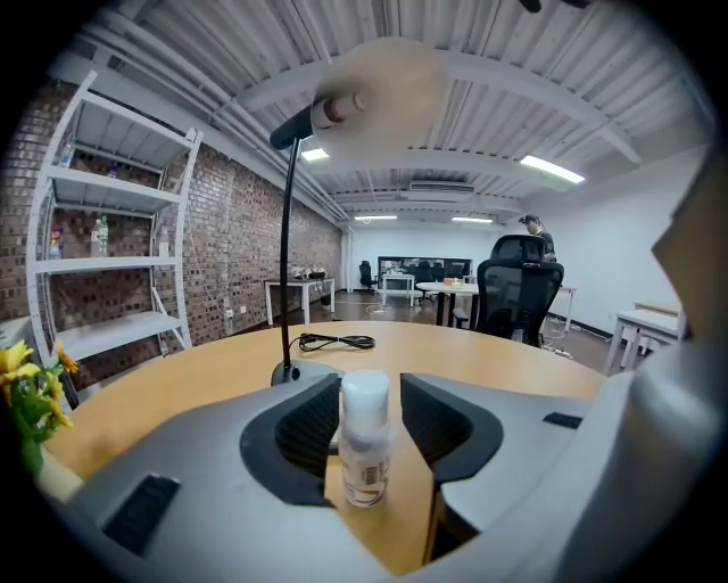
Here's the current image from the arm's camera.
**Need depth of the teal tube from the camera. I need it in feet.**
This photo doesn't show any teal tube.

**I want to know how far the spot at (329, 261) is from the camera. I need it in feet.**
The camera is 17.1 feet from the spot at (329, 261).

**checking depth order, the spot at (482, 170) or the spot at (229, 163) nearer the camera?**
I'd say the spot at (229, 163).

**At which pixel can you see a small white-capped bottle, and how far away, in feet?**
(364, 438), 0.3 feet

